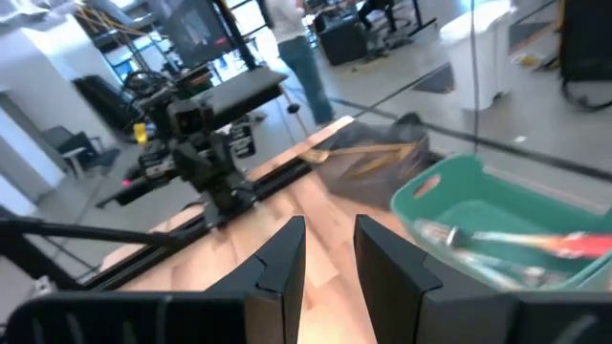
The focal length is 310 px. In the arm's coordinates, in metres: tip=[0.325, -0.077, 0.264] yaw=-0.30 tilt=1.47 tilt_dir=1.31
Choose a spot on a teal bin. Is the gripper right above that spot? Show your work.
Teal bin: at (474, 201)
Where the gripper would land: below the image
Offset right in the image ≈ 0.150 m
Offset up in the image ≈ 0.284 m
Image right, in the arm's axes = (cos(yaw), sin(yaw)) = (cos(-0.30), sin(-0.30)) = (0.955, -0.296)
Image up, in the arm's axes = (-sin(yaw), cos(yaw)) = (0.296, 0.955)
Move = offset right × image right + offset up × image up = 0.150 × (0.955, -0.296) + 0.284 × (0.296, 0.955) = (0.227, 0.227) m
New position = tip + move = (0.325, -0.077) + (0.227, 0.227) = (0.552, 0.150) m
Distance to move = √(0.227² + 0.227²) = 0.321 m
Lined up (within 0.02 m)? 0.321 ≥ 0.02, so no
